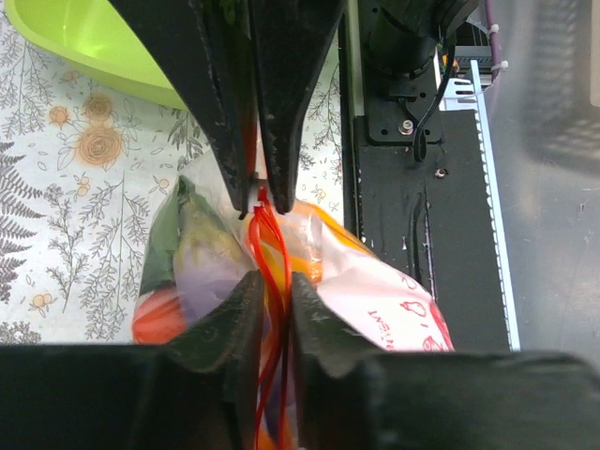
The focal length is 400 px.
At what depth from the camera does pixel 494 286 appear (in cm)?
35.8

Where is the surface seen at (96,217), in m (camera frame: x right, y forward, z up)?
(-0.189, 0.364, 0.006)

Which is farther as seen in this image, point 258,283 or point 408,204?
point 408,204

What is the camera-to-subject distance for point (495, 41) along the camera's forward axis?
41.9 cm

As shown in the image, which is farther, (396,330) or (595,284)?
(595,284)

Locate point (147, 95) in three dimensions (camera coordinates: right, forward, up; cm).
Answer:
(-13.7, 35.6, 11.6)

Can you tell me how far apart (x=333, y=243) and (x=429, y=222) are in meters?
0.232

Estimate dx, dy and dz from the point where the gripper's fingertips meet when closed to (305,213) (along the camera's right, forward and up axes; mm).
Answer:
(11, 19, 25)

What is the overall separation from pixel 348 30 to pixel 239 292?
1.269 feet

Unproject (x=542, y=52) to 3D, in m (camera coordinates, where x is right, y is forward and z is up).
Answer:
(0.250, 0.425, 0.178)

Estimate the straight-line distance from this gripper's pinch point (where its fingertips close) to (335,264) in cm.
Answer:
2.5

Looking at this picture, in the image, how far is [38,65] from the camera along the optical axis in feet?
1.329

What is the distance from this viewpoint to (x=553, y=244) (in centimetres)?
37.0

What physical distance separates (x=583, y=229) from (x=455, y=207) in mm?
118

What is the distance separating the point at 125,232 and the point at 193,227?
0.234m

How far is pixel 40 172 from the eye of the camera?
1.226 ft

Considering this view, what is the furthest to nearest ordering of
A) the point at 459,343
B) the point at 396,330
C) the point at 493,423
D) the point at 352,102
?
the point at 352,102, the point at 459,343, the point at 396,330, the point at 493,423

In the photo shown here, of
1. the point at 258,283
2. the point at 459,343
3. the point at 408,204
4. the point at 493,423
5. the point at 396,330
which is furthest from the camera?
the point at 408,204

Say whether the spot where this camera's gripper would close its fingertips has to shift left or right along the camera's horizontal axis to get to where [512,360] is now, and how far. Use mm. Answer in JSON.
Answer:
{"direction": "right", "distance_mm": 27}

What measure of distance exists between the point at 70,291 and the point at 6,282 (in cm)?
6.0

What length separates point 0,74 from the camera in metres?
0.400

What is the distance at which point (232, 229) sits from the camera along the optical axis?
15.3 cm

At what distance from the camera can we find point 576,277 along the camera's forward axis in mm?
363

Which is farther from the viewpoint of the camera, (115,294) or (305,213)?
(115,294)

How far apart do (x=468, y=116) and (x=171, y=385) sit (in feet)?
1.375

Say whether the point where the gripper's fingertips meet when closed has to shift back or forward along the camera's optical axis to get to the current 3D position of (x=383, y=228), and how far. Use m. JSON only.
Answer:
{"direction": "forward", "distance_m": 0.221}

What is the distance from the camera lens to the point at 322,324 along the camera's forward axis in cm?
9.3
